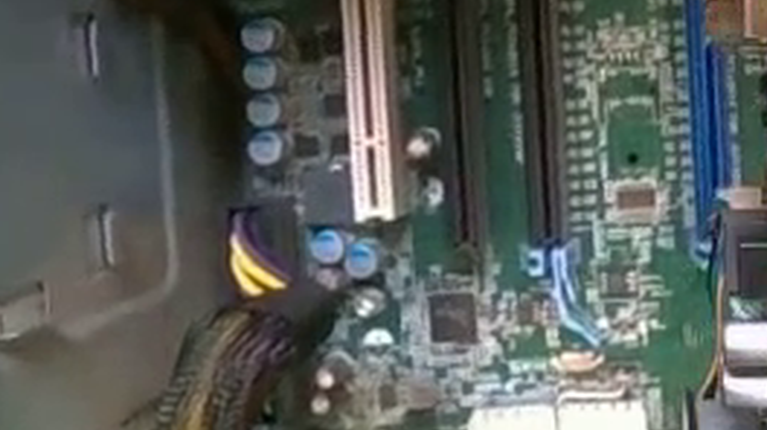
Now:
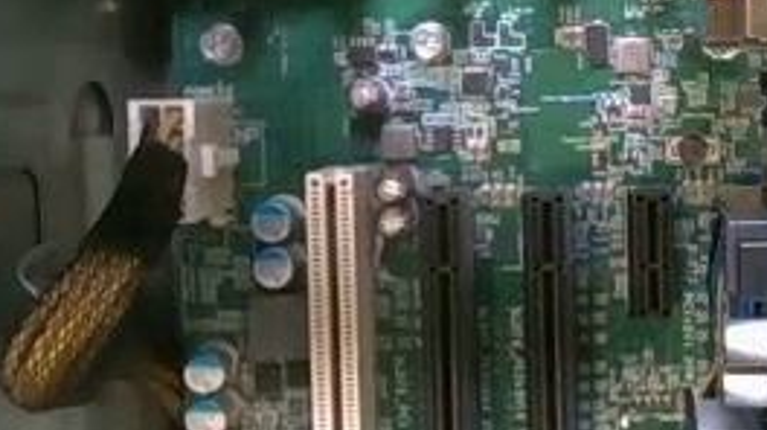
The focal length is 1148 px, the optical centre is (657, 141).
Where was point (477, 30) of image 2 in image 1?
out of view
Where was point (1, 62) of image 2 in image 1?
out of view
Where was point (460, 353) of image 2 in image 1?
[464, 15]
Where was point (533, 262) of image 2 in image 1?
out of view
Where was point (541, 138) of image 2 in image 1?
out of view
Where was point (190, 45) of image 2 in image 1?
out of view
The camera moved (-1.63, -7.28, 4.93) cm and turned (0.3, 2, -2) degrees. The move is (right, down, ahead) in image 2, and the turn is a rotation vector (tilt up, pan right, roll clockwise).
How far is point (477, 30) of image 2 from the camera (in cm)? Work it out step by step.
Match in image 1: out of view, so can't triangulate
Depth by eye ≈ 23.0 cm
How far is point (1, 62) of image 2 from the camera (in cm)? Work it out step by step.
Match in image 1: out of view, so can't triangulate
Depth by eye ≈ 18.0 cm
